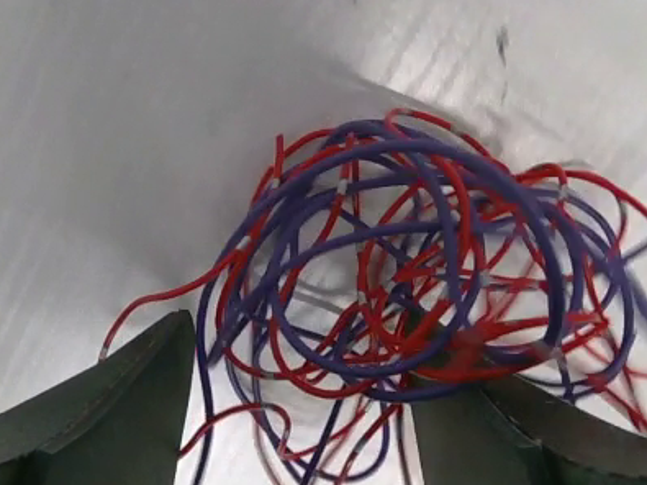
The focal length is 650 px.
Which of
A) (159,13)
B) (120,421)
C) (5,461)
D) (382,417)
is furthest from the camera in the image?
(382,417)

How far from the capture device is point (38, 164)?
132 millimetres

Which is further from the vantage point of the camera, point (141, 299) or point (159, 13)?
point (141, 299)

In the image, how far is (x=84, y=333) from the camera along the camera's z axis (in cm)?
15.1

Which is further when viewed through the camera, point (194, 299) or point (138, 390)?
point (194, 299)

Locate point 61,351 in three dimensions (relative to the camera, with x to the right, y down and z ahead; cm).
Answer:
(-6.3, 2.6, 15.2)

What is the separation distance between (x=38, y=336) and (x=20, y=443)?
8.3 cm

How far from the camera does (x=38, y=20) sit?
12.0 centimetres

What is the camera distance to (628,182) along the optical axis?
0.504 feet

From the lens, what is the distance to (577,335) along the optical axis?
164 millimetres

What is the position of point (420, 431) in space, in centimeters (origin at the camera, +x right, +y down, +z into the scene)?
(2.0, 3.8, 13.0)

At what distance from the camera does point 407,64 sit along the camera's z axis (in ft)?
0.439

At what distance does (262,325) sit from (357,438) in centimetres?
4.9

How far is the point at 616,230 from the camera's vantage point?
0.158 meters

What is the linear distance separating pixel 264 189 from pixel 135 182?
28mm

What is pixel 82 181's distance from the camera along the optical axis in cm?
13.5

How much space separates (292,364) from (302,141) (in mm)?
55

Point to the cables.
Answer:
(423, 267)
